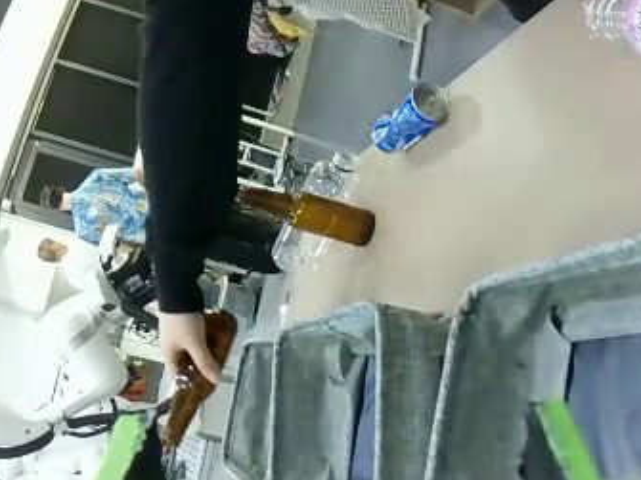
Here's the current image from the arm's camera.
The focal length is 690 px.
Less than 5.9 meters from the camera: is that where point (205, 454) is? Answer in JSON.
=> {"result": true}
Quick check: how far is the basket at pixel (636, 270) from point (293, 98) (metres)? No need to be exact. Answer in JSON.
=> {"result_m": 5.9}
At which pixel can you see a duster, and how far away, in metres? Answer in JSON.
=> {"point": null, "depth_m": null}
